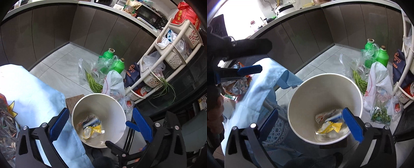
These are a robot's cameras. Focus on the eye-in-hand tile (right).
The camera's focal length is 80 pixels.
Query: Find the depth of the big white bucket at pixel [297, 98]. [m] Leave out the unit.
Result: 0.247
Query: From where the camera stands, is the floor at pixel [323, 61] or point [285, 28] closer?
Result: point [285, 28]
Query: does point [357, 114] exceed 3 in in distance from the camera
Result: Yes.
